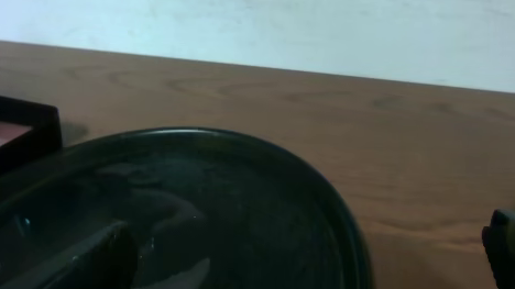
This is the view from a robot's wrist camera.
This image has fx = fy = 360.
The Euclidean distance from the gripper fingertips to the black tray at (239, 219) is 0.24 m.
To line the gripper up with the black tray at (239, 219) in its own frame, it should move 0.06 m to the left and 0.14 m down.
